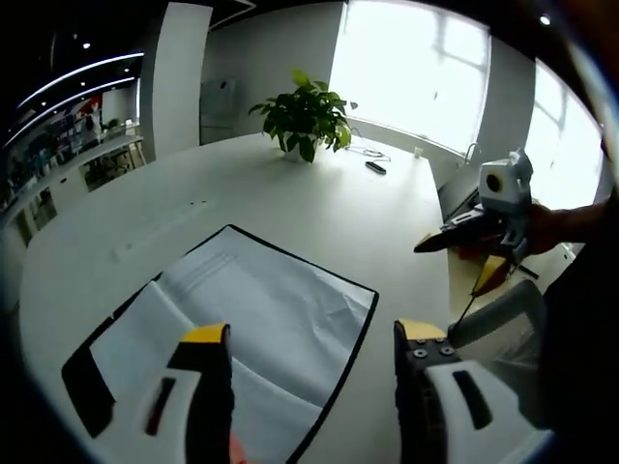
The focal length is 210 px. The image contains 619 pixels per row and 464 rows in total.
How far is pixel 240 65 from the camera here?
209.5 cm

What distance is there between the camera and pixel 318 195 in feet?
1.839

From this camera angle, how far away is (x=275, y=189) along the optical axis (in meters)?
0.556

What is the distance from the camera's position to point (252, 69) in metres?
2.083

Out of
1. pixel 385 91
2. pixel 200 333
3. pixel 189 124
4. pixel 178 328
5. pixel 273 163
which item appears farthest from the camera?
pixel 189 124

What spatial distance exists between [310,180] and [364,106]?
1.897m

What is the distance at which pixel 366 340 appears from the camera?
23.8 cm

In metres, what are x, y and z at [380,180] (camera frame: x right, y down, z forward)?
(0.270, -0.204, 0.754)

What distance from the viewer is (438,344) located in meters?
0.070

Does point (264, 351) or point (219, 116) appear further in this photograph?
point (219, 116)

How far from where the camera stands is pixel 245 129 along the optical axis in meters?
2.624

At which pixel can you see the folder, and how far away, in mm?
(261,308), 251 mm

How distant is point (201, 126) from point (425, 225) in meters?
3.726

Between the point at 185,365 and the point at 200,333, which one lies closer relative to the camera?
the point at 185,365

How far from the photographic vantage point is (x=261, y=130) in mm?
2544

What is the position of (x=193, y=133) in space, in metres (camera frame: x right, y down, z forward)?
(-1.675, -1.393, 2.294)

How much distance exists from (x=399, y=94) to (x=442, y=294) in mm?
2246

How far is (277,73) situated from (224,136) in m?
1.339
